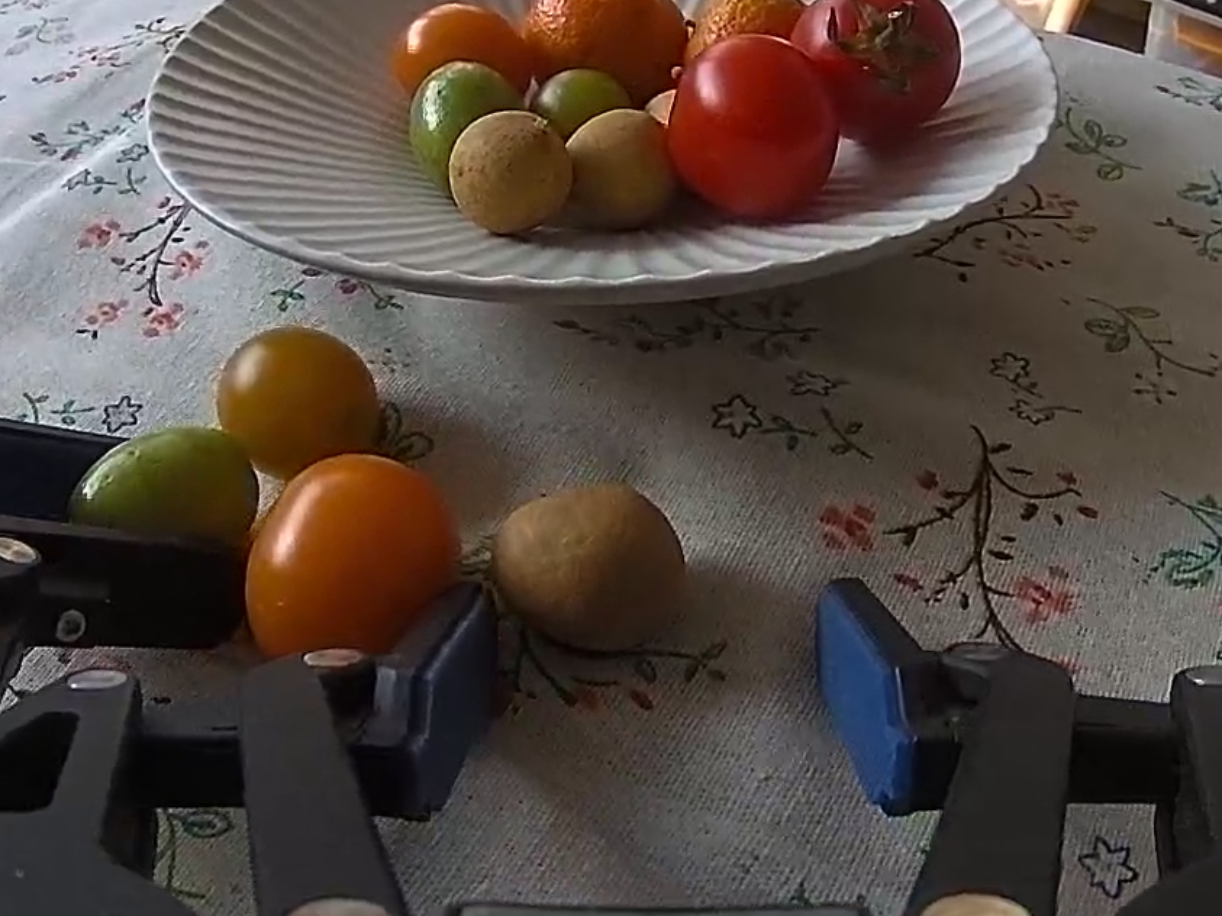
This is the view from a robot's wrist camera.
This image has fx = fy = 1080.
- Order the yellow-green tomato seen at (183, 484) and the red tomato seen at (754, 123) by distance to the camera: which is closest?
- The yellow-green tomato
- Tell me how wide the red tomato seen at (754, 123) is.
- 1.3 inches
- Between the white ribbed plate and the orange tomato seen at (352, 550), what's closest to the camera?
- The orange tomato
